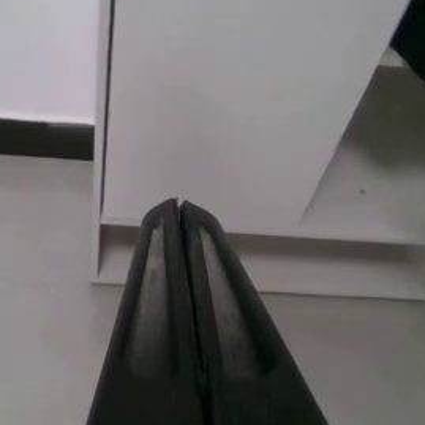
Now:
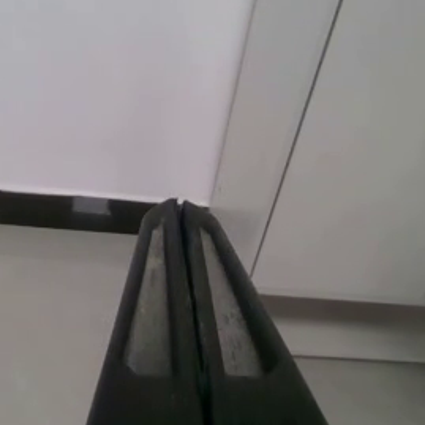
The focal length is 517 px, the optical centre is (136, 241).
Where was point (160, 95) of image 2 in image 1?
out of view
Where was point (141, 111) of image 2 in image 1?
[1, 16]
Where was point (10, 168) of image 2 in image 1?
out of view
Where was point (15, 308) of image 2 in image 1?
out of view
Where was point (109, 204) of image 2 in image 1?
out of view
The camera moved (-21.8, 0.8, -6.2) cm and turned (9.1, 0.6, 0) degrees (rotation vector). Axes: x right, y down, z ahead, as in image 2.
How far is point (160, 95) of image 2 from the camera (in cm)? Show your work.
Same point in image 1: out of view, so can't triangulate
Estimated depth ≈ 85.3 cm
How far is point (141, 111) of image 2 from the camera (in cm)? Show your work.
Same point in image 1: (1, 16)
Lens distortion: small
With the camera's turn undone = (1, 16) rotated by (-9.1, -0.6, 0) degrees = (3, 108)
Shift in x = 3 - 141 = -138 px
Pixels from centre = 3 - 136 = -133 px
Depth = (focal length × move right - pixels from centre × move ahead) / shift = (517 × (-21.8) - (-133) × (-6.2)) / (-138) = (-11270.6 - 824.6) / (-138) = -12095.2 / (-138) = 87.6 cm
